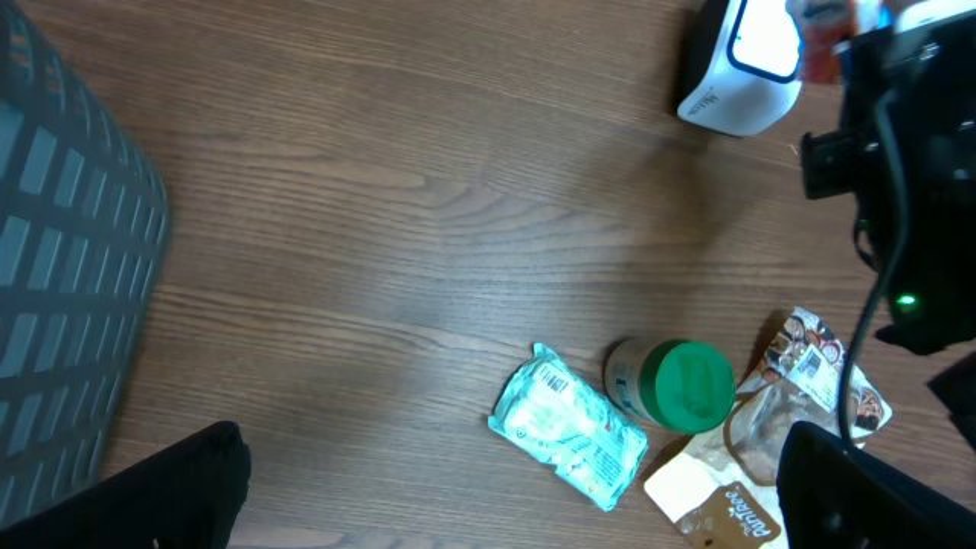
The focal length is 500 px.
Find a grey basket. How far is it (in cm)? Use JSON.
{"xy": [83, 192], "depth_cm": 24.1}
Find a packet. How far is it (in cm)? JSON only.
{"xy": [554, 417], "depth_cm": 39.0}
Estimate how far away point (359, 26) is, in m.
0.415
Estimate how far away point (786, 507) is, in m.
0.089
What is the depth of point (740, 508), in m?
0.415
